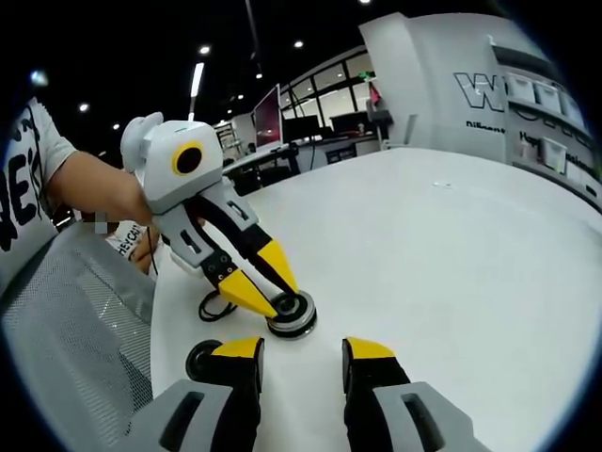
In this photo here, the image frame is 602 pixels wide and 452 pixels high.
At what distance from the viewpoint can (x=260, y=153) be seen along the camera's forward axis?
625 mm

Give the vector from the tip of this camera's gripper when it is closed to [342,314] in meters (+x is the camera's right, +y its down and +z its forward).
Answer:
(0.029, 0.001, 0.034)

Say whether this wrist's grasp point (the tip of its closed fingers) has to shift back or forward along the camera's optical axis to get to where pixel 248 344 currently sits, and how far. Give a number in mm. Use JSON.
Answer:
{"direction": "back", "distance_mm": 35}

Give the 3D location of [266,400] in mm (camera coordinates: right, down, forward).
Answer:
(-26, 111, 103)

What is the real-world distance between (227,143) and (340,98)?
281.4 cm

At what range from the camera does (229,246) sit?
12.57 inches

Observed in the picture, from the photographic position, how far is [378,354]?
7.8cm

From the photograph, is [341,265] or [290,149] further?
[290,149]

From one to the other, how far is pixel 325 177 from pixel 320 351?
53.1cm

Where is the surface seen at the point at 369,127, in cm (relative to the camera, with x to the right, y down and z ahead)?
(90.2, -155.6, 232.0)

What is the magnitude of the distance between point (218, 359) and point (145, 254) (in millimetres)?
972

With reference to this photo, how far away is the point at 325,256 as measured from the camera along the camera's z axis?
236 millimetres

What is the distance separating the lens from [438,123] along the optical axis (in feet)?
4.961

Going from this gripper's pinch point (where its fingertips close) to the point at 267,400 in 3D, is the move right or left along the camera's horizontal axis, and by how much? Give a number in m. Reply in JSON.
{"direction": "left", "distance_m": 0.029}

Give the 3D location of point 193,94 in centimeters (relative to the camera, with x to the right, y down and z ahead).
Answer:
(-204.4, -269.3, 249.9)

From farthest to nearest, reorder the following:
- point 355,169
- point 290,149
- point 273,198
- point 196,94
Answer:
point 196,94 > point 290,149 > point 355,169 > point 273,198

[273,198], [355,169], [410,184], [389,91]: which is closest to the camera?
[410,184]

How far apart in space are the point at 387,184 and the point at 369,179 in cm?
6.6

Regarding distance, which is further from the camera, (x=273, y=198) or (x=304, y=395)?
(x=273, y=198)

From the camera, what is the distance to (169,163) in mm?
115

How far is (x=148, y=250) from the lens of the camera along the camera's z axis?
74.8cm

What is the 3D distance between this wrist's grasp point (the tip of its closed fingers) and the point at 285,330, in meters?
0.026

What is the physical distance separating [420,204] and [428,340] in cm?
25.7

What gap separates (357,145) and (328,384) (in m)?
2.483

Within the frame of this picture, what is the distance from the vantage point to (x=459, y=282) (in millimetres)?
146

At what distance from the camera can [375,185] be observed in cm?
43.2

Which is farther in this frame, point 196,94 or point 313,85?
point 313,85
